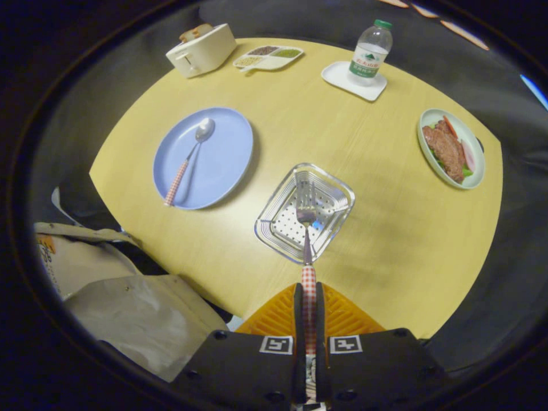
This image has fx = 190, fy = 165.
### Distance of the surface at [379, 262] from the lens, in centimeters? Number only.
25.3

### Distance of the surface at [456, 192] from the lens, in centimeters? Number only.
23.2

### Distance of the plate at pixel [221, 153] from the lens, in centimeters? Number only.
31.9

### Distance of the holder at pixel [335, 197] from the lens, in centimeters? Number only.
27.7

